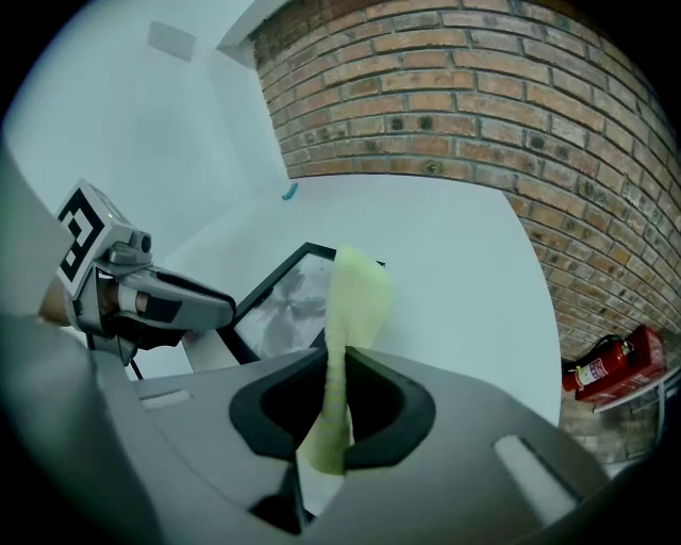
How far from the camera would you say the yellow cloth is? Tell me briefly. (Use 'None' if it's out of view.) Approximately 0.125 m.
